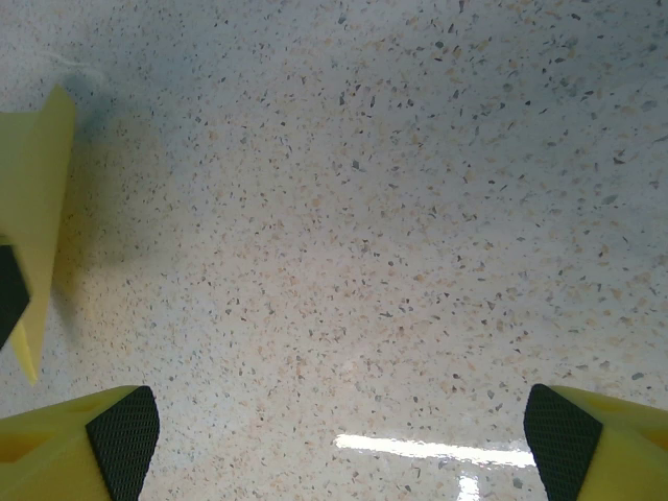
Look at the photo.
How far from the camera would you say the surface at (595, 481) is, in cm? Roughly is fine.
7 centimetres

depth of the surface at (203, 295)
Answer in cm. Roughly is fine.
24 centimetres

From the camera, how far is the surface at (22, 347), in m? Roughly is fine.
0.27 metres

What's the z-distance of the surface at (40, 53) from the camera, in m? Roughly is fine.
0.34 metres

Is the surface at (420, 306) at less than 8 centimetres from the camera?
no

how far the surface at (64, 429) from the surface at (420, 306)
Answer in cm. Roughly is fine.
13 centimetres

